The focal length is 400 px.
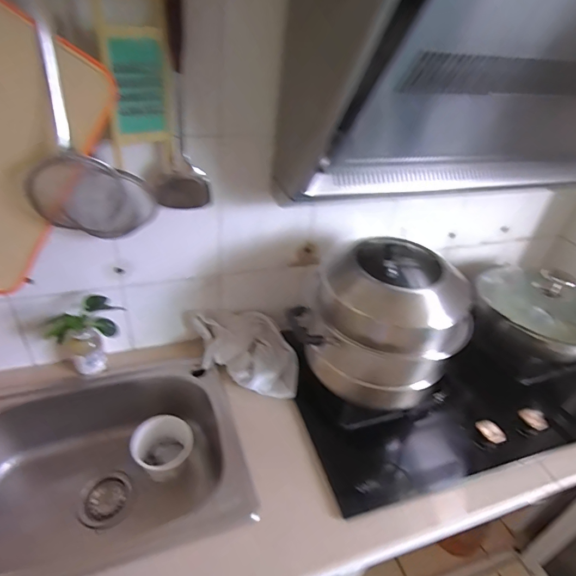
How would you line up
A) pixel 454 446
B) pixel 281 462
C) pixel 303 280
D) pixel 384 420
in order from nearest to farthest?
pixel 281 462
pixel 384 420
pixel 303 280
pixel 454 446

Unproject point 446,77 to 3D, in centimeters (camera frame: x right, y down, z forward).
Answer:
(20.5, -27.4, 52.0)

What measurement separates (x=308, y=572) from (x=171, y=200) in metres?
0.637

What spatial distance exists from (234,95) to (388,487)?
0.854 metres

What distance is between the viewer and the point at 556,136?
1.030 metres

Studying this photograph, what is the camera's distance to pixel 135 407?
89.7 cm

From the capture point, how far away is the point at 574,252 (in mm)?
1184

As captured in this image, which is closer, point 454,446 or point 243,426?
point 243,426

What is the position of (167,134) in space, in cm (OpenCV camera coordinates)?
(-19.7, -25.1, 64.3)

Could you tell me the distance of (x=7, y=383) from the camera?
0.800m

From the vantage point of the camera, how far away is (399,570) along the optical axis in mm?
1337

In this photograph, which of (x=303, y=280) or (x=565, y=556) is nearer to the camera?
(x=303, y=280)

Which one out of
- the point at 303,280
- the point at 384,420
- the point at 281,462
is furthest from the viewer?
the point at 303,280

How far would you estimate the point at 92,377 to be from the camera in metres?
0.831

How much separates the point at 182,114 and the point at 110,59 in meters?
0.133

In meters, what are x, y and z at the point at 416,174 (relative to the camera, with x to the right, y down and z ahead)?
(0.246, -0.219, 0.772)

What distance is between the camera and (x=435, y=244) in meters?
1.053

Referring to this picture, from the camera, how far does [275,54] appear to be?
2.152 ft

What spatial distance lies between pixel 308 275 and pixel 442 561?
1.139 m

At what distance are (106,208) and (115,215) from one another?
4.3 cm

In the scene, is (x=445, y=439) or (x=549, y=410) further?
(x=445, y=439)

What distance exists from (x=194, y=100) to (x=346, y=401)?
0.605 m

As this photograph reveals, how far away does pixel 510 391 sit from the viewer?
3.386ft
